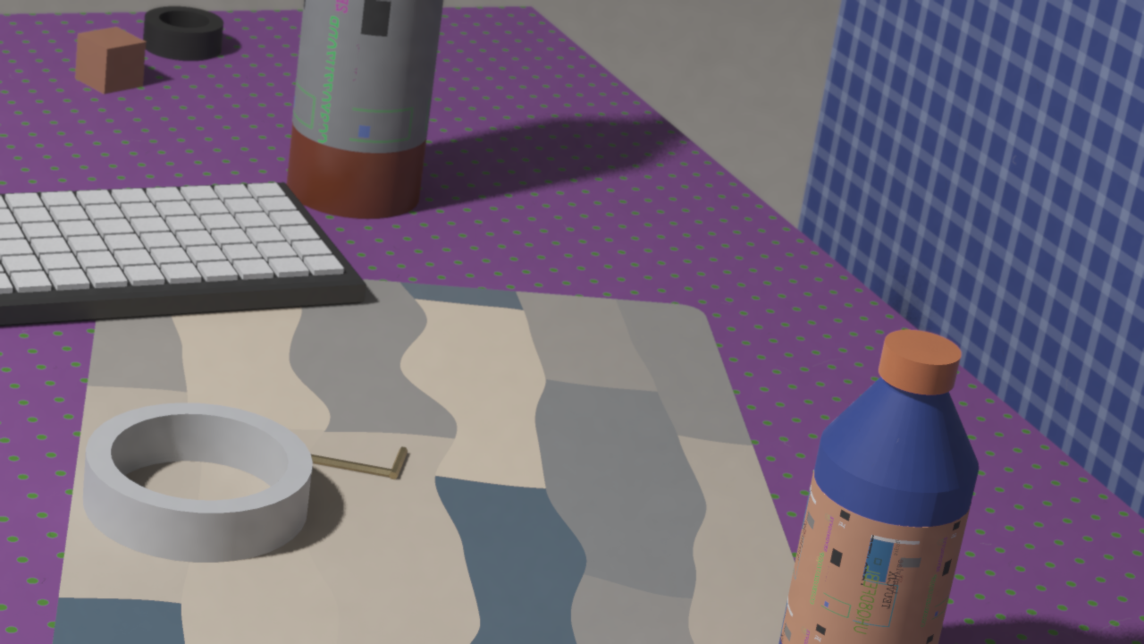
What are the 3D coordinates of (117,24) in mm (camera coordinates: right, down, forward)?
(-294, -192, 1626)

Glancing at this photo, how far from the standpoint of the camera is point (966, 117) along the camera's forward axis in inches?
69.62

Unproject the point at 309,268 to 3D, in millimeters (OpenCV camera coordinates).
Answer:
(-135, -27, 1293)

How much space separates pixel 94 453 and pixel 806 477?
1.111 ft

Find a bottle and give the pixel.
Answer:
(886,506)

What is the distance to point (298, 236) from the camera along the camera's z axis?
1.321 meters

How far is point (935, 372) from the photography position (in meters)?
0.962

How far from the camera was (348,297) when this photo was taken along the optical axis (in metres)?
1.291

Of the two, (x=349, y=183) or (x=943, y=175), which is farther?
(x=943, y=175)

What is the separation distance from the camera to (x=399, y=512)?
1.110 m

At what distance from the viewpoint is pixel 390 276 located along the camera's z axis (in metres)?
1.333

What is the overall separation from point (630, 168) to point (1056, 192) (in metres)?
0.330

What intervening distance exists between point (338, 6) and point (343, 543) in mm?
377

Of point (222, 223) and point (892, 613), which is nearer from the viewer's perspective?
point (892, 613)

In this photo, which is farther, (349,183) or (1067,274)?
(1067,274)

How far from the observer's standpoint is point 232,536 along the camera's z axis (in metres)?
1.049

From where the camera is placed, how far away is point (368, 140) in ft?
4.517

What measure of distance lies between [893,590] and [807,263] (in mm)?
466
